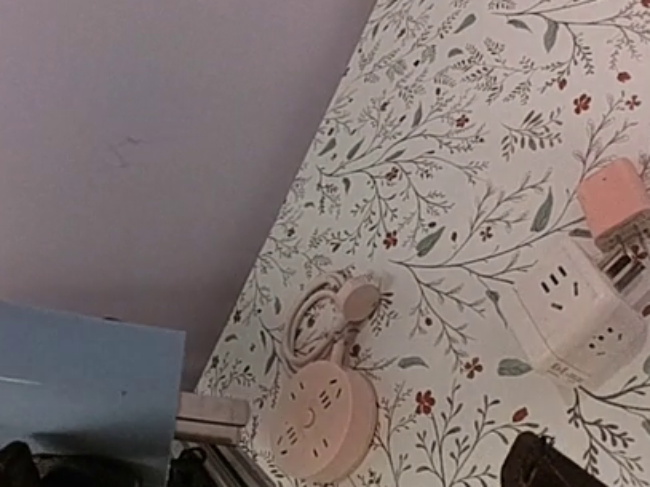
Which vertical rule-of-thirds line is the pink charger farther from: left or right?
left
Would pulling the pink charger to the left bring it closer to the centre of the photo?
yes
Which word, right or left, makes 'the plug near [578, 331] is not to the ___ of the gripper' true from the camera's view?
left
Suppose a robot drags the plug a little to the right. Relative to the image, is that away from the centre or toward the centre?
away from the centre
